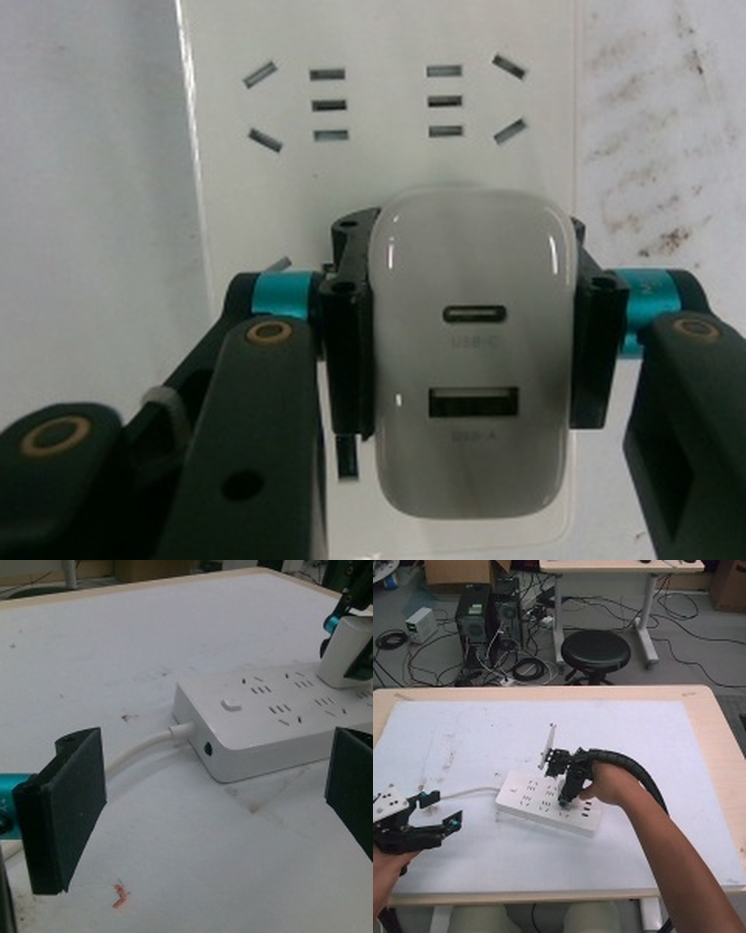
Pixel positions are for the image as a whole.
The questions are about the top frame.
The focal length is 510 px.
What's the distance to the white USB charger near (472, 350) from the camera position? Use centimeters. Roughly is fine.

8 cm

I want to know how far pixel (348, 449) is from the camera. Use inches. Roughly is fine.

4 in

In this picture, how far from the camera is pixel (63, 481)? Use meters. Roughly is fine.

0.05 m

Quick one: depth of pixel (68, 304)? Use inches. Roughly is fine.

6 in

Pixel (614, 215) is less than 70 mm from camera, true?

no

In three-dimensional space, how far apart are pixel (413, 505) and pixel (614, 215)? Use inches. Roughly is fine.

4 in

